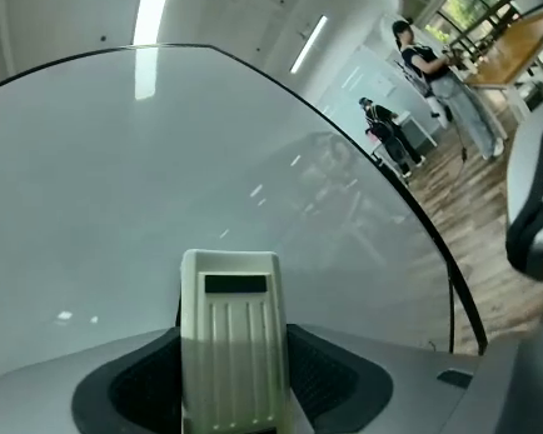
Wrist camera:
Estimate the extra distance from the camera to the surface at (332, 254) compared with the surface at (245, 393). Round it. 0.14 meters, approximately.
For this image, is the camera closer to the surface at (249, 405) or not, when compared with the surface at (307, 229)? Yes.
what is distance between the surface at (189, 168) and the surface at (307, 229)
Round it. 0.14 meters or so.
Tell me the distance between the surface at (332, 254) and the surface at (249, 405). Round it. Somewhere around 0.17 meters.
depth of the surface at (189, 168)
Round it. Roughly 0.17 meters.
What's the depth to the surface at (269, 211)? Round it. 0.19 meters or so.
